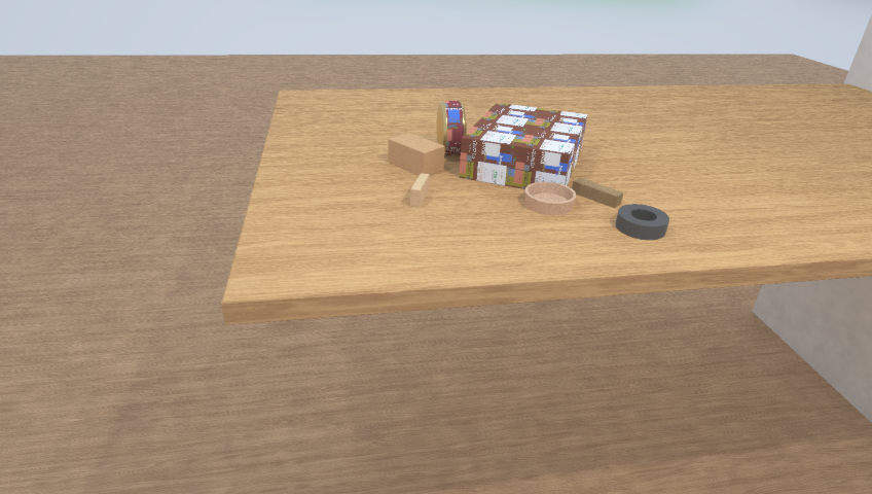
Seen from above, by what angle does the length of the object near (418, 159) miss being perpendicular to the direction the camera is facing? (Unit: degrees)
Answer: 44
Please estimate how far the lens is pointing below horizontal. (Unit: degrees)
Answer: 31
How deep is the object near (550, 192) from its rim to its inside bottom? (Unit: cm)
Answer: 1.5
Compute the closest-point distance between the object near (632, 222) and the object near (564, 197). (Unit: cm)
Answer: 5.8
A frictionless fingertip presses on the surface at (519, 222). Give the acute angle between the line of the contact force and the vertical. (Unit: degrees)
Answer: 0
